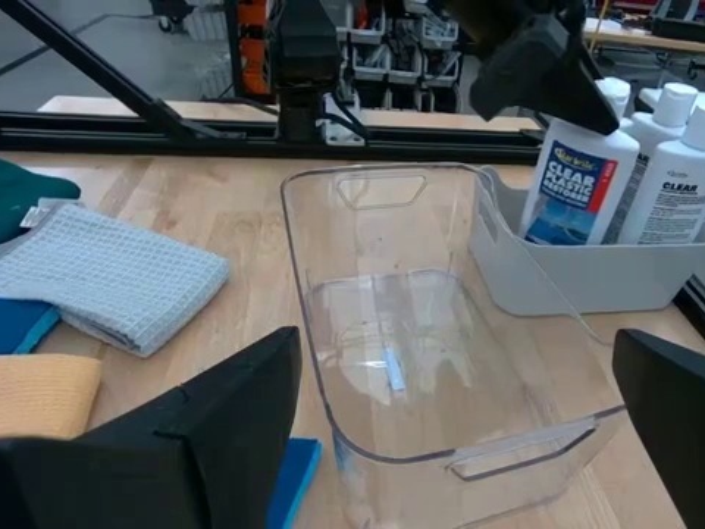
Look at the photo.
The arm's lateral step to align the jaws with the grey bin @ x=592, y=265 is 13.4 cm to the right.
The distance from the camera to the grey bin @ x=592, y=265 is 39.6 cm.
